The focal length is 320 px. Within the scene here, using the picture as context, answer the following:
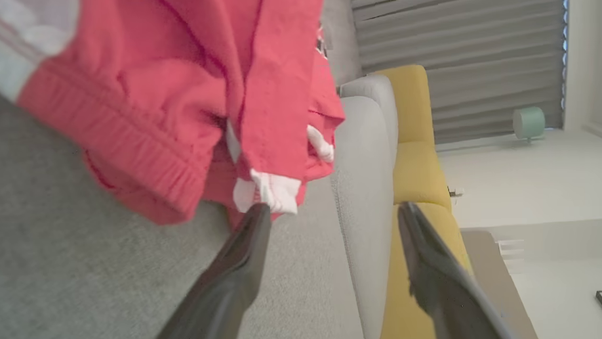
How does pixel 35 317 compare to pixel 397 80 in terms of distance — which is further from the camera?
pixel 397 80

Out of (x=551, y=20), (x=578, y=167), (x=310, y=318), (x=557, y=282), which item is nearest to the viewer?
(x=310, y=318)

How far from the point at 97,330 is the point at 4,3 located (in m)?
0.109

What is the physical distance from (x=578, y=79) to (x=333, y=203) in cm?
393.3

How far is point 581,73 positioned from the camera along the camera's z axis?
117.69 inches

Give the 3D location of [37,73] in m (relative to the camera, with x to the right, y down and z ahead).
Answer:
(-0.064, -0.023, 0.083)

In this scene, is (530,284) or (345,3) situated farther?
(345,3)

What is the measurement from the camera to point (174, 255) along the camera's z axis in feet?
0.520

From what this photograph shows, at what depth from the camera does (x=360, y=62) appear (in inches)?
142.40

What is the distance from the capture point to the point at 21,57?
0.268 ft

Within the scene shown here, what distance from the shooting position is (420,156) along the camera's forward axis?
2396 millimetres

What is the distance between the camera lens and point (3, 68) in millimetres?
81

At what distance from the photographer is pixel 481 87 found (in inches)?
131.98

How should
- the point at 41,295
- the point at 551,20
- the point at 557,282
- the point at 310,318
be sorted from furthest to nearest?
the point at 551,20 → the point at 557,282 → the point at 310,318 → the point at 41,295

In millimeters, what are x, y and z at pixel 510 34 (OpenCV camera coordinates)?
(2142, -1391, 3114)

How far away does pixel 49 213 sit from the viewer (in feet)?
0.379

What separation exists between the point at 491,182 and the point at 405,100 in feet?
3.396

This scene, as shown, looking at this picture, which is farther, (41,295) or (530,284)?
(530,284)

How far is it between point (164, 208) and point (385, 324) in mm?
1002

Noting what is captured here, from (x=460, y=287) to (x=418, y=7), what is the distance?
12.591 feet

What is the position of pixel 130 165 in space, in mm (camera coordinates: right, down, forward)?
(-49, -1, 97)

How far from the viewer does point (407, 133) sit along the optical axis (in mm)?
2849

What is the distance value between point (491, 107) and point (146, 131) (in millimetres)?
4000
